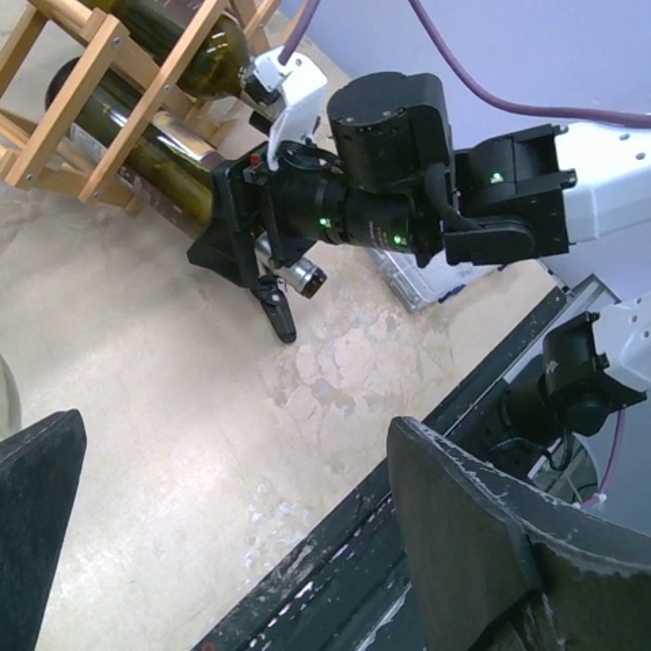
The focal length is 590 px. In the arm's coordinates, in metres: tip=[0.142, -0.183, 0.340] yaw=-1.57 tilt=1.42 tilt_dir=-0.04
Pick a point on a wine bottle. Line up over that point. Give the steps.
Wine bottle: at (210, 64)
Spot straight below the gripper: (107, 606)
Offset right in the image: about 0.011 m
Offset up in the image: about 0.402 m
Image right, in the arm's axes = (cos(yaw), sin(yaw)) = (cos(-1.57), sin(-1.57)) = (0.001, -1.000)
Image up, in the arm's axes = (-sin(yaw), cos(yaw)) = (1.000, 0.001)
Move = offset right * image right + offset up * image up = 0.011 * (0.001, -1.000) + 0.402 * (1.000, 0.001) = (0.402, -0.011) m
New position = tip + move = (0.142, -0.183) + (0.402, -0.011) = (0.544, -0.194) m
Distance to move = sqrt(0.402^2 + (-0.011)^2) = 0.402 m
Already lined up (within 0.02 m)? 0.402 >= 0.02, so no
